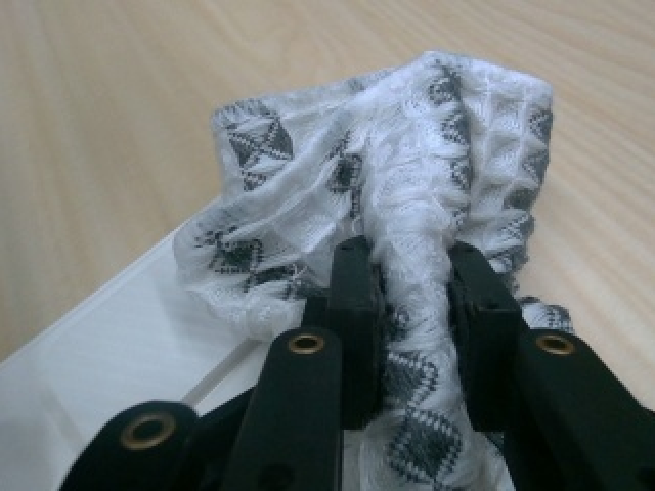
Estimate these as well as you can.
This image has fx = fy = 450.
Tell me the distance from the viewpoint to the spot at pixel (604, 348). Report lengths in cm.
Somewhere near 11.8 cm.

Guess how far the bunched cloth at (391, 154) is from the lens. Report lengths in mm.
I'd estimate 89 mm.

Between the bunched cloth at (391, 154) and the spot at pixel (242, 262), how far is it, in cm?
My estimate is 4.2 cm.

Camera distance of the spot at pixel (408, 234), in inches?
I'd say 3.2 in.

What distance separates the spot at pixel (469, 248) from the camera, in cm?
Depth: 8.6 cm.

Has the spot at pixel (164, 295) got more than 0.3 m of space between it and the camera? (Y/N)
N

